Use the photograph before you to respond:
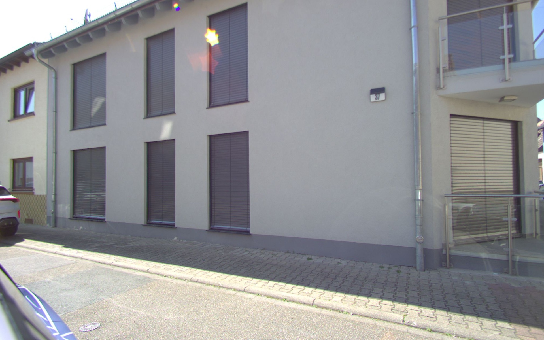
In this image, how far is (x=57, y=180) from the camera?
32.2 feet

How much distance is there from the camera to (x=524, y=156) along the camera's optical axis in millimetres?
5452

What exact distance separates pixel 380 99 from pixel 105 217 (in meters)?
8.09

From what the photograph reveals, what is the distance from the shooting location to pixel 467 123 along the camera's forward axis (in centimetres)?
485

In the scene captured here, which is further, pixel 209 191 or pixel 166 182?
pixel 166 182

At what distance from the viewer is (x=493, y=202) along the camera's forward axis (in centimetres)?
528

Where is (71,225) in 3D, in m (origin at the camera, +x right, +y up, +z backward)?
(-6.49, -1.83, -9.34)

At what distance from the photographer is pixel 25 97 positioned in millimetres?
11342

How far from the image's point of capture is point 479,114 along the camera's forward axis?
504cm

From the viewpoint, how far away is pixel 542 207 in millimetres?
5354

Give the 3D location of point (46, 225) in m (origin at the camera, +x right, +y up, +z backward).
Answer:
(-7.89, -1.94, -10.05)

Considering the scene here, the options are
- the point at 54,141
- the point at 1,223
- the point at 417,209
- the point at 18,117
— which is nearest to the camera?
the point at 417,209

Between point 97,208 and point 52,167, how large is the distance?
9.05 ft

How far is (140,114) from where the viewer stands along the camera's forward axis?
791 cm

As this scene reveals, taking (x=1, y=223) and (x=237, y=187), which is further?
(x=1, y=223)

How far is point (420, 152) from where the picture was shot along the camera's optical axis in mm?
4588

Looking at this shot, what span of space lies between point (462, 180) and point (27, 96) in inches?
609

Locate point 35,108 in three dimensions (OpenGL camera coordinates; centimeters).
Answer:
(-875, 223, -1067)

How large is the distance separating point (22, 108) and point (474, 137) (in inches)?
627

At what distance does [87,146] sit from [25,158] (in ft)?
14.5

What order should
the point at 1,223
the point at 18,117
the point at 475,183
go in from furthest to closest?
the point at 18,117 → the point at 1,223 → the point at 475,183

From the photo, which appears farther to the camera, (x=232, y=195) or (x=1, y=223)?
(x=1, y=223)

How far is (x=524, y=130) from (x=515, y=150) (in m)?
0.45
